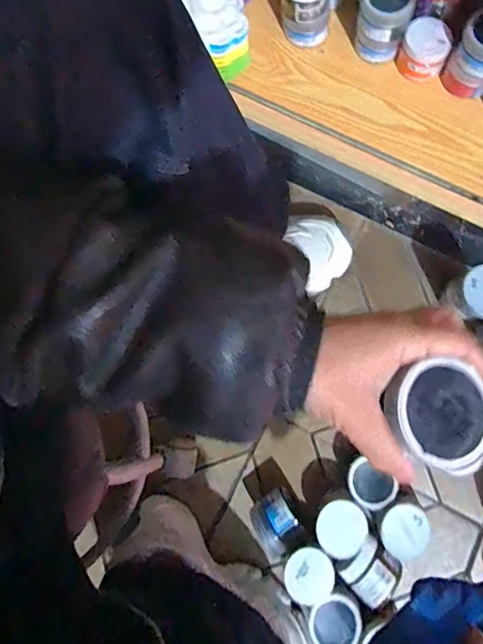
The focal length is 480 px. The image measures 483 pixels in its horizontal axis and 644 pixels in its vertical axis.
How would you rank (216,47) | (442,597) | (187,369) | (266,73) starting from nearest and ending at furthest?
1. (187,369)
2. (442,597)
3. (216,47)
4. (266,73)

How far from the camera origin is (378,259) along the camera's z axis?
0.652 m

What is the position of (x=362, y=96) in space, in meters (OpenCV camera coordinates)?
(0.153, -0.286, 0.543)

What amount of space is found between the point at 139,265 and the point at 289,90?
41.1 cm

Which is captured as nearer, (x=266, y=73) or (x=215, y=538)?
(x=266, y=73)

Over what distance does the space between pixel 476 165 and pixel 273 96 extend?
0.876 ft

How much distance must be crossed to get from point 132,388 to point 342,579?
435mm

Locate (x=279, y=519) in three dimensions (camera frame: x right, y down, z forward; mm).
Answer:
(49, 211, 600)

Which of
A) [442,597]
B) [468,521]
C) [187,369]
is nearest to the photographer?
[187,369]

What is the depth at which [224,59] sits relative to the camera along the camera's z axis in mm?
515

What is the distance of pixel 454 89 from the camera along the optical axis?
515mm

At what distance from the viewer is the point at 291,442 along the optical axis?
65.5cm

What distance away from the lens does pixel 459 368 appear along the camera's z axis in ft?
0.905

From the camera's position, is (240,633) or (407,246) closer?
(240,633)

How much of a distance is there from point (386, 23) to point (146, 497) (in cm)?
62.9

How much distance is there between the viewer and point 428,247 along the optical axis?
2.093ft

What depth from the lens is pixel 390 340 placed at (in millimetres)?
268

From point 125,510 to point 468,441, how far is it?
1.424 feet

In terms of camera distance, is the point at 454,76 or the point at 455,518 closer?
the point at 454,76

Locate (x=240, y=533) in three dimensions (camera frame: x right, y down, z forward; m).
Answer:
(0.005, 0.243, 0.654)

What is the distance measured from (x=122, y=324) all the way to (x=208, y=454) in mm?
437

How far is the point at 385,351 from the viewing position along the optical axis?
0.266 m

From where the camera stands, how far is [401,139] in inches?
21.23
